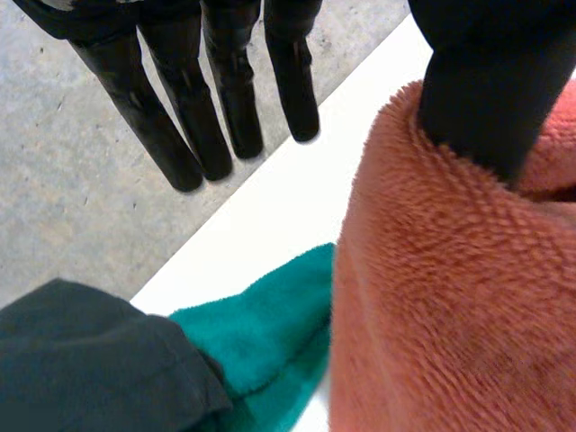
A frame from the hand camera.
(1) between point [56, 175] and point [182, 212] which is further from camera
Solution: That's point [182, 212].
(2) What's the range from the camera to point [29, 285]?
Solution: It's about 0.504 metres away.
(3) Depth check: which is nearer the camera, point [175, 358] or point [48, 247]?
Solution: Point [175, 358] is closer to the camera.
